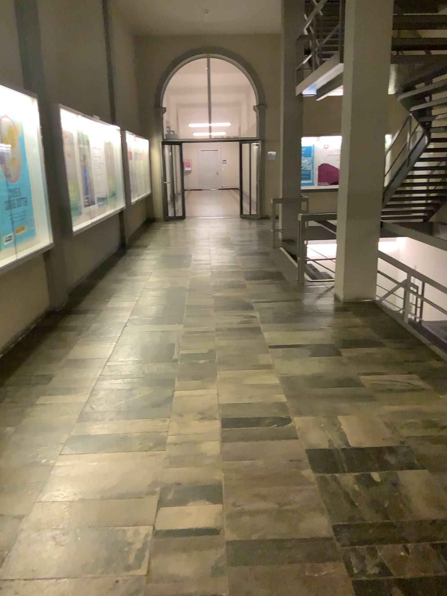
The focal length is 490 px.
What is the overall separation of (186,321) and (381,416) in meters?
2.33

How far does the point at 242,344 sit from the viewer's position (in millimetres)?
4270

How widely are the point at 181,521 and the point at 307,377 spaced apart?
170cm

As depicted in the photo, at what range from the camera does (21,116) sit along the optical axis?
14.1ft

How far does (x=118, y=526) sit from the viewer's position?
2.13 meters

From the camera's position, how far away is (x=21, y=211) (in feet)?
14.5

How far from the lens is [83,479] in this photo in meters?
2.46

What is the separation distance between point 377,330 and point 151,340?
2.07m

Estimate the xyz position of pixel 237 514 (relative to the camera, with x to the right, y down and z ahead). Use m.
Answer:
(0.07, 0.99, 2.18)

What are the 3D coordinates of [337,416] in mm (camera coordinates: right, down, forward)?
(706, 769, 3029)

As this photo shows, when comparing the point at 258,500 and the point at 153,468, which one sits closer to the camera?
the point at 258,500

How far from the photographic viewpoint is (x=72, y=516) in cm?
219

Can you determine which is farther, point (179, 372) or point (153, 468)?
point (179, 372)

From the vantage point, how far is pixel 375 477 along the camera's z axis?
2.43 m

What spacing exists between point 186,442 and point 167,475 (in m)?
0.31

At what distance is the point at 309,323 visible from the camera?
15.6 ft

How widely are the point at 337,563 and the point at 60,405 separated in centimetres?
205

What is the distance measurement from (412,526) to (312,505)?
424 mm

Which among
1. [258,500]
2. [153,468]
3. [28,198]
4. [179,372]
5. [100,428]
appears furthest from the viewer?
[28,198]

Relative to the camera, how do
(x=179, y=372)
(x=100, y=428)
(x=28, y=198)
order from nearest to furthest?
(x=100, y=428)
(x=179, y=372)
(x=28, y=198)

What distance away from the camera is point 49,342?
14.5 ft

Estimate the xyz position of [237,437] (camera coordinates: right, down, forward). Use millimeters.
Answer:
(86, 838, 2828)
